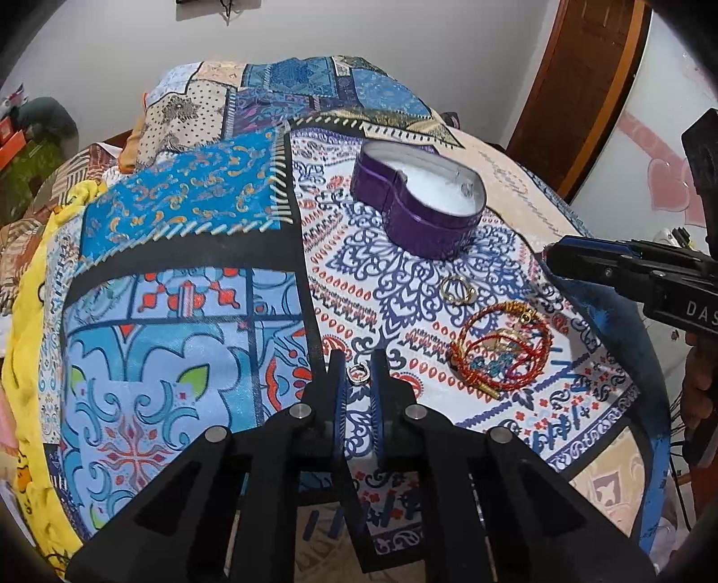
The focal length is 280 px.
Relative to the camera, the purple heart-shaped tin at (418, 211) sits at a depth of 14.8cm.
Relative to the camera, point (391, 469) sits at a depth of 6.7cm.
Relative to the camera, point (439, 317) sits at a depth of 14.2cm.
